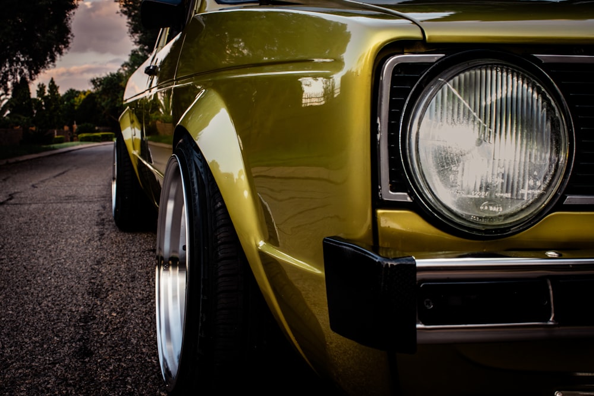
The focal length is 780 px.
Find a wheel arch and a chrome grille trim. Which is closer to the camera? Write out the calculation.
Wheel arch: pixel (231, 181), depth ~ 101.5 cm
Chrome grille trim: pixel (385, 120), depth ~ 83.6 cm
Depths: 83.6 < 101.5
Closer: chrome grille trim
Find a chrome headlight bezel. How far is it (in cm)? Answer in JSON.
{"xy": [428, 189], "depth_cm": 83.7}
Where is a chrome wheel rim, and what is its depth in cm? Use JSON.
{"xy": [171, 271], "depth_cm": 139.9}
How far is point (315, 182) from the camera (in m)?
0.883
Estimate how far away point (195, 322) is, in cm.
104.6
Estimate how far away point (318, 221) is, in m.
0.883
